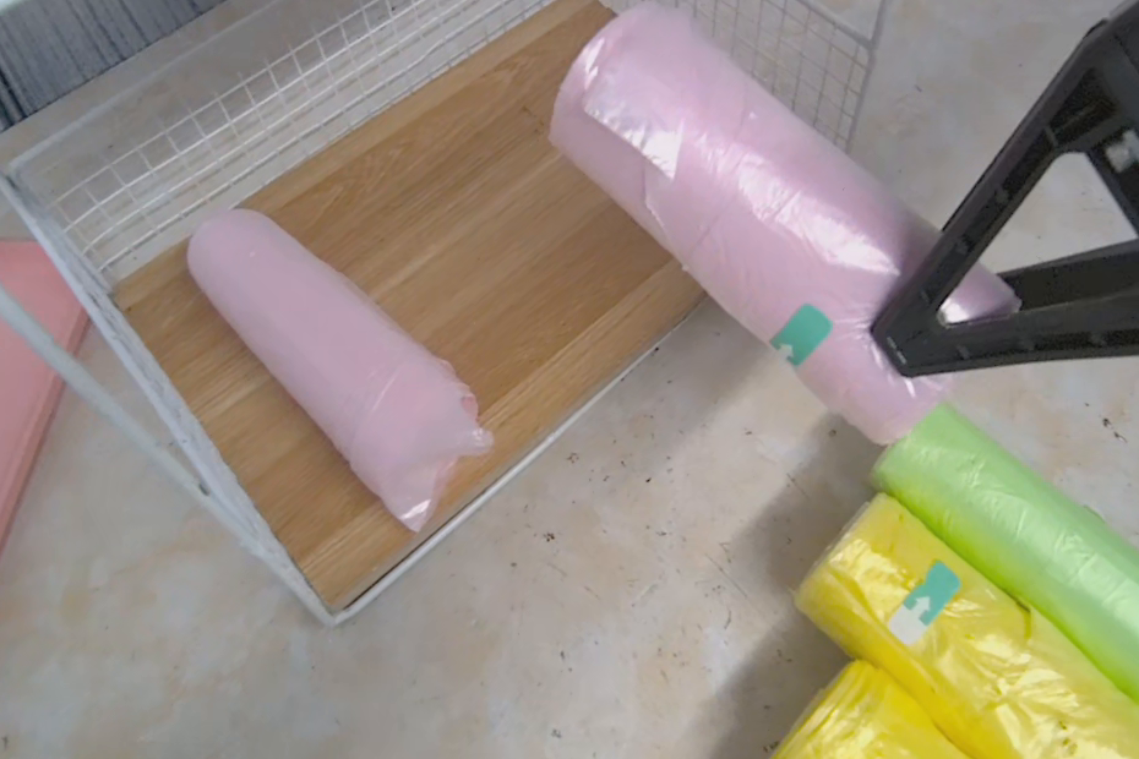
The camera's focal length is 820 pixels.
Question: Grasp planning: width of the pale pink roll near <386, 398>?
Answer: 45 mm.

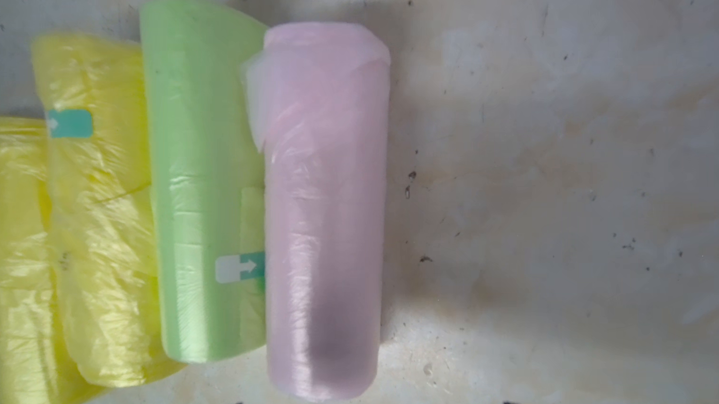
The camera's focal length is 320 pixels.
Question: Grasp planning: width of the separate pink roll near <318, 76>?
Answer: 44 mm.

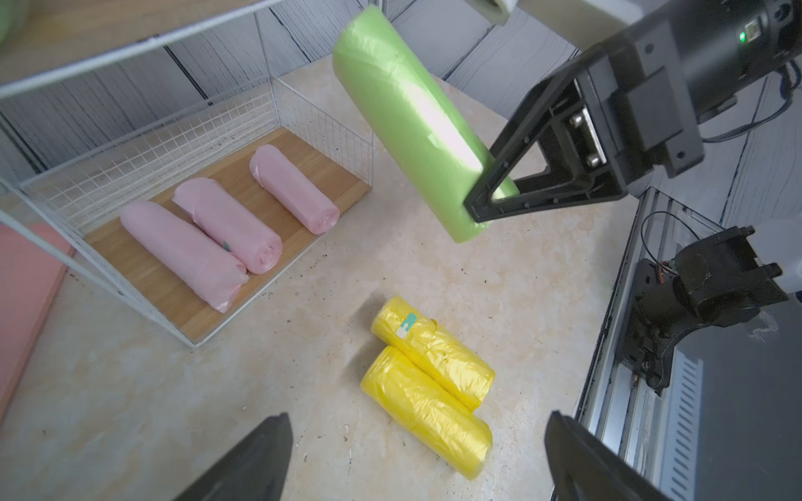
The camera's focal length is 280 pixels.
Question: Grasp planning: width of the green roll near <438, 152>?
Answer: 46 mm.

